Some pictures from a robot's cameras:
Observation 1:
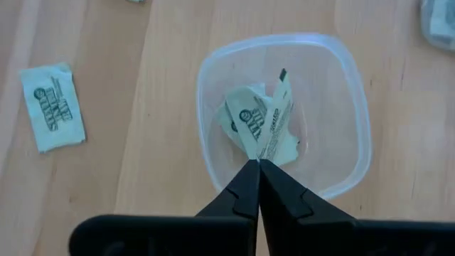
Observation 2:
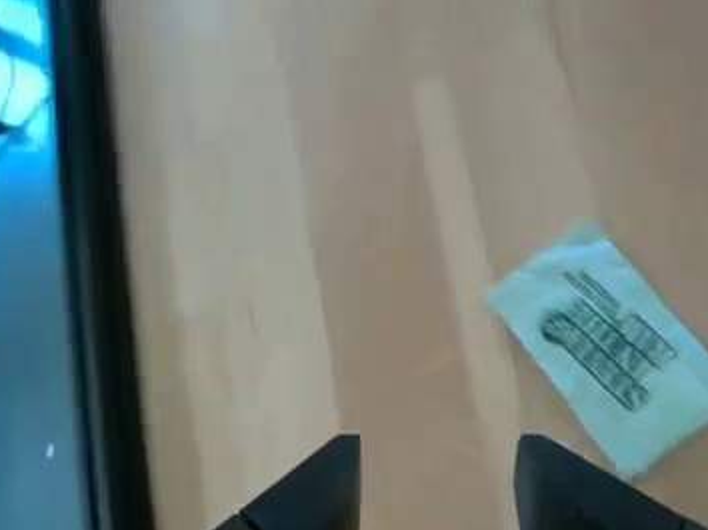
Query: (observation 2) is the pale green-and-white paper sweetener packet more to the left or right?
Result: right
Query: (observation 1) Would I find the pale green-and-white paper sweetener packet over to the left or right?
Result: left
